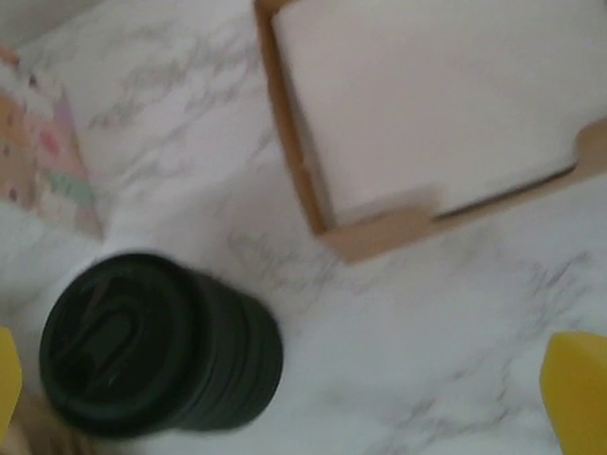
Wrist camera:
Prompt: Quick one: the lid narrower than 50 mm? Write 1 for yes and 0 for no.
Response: 0

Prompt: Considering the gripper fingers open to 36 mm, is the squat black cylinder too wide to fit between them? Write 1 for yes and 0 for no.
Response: 1

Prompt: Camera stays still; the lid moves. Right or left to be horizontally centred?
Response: right

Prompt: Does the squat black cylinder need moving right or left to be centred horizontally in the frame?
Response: right

